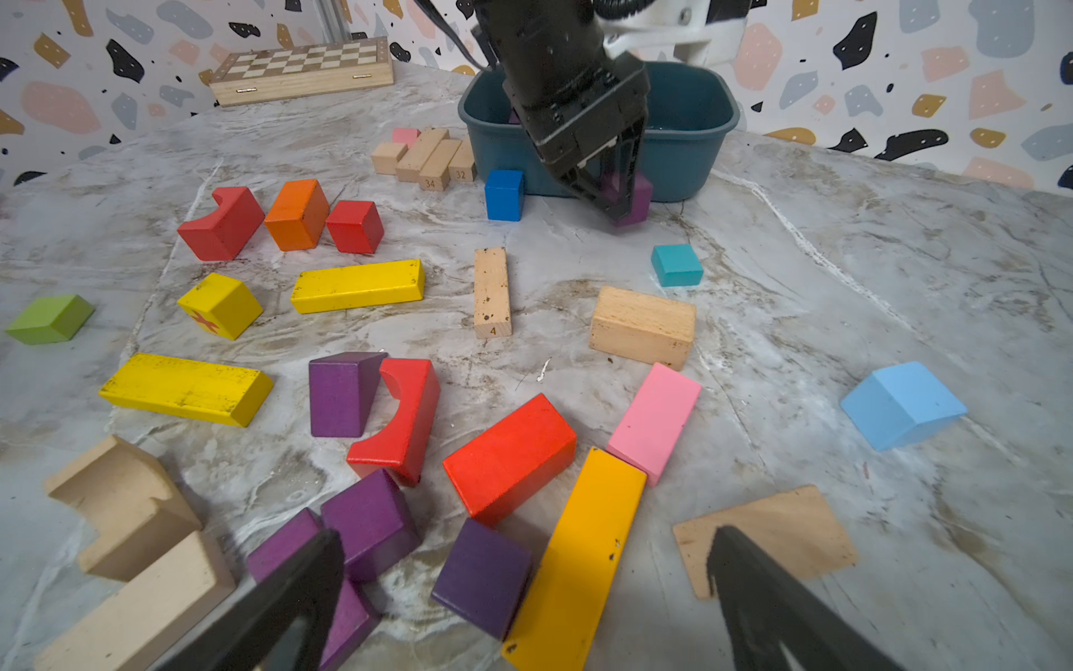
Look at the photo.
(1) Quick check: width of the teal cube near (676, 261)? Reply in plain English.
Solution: I'd estimate 3.3 cm.
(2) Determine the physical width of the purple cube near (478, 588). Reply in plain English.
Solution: About 3.2 cm.
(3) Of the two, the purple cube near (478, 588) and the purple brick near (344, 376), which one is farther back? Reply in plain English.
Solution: The purple brick, I'd say.
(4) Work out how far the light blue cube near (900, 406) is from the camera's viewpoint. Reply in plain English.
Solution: Estimated at 18.5 cm.
